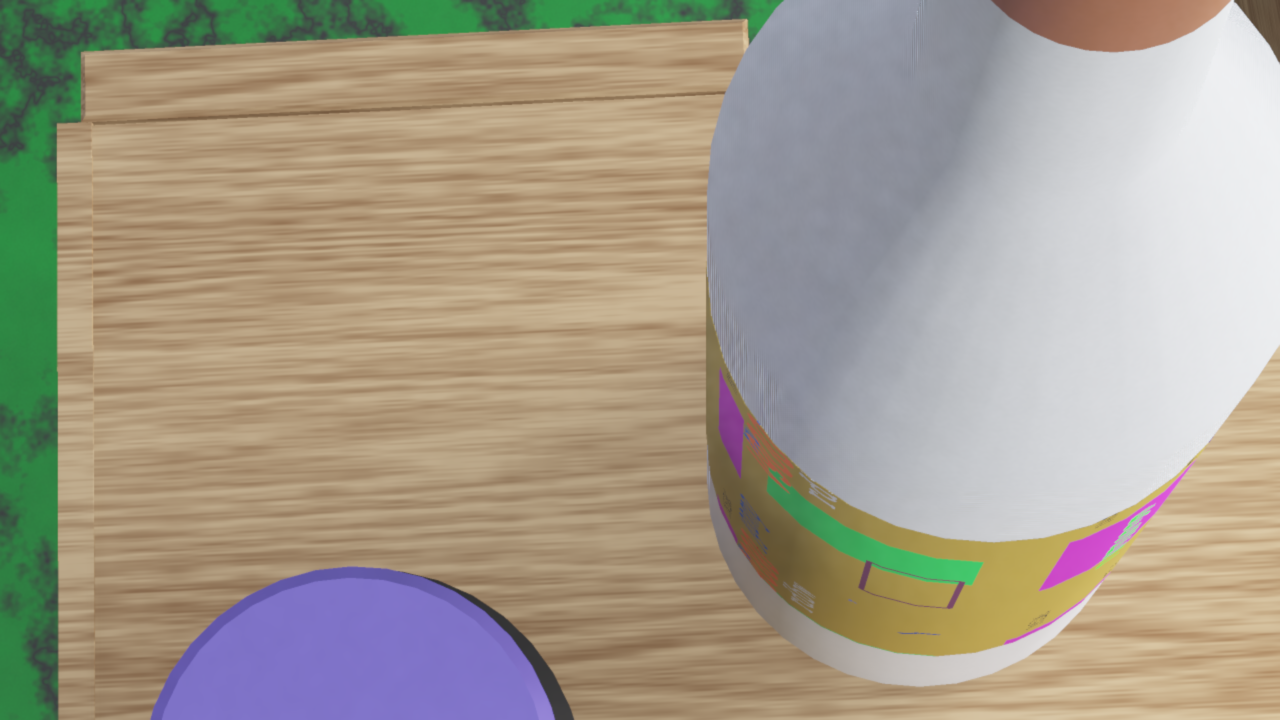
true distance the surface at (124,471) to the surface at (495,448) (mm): 68
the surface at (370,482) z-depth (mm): 578
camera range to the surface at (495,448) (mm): 579
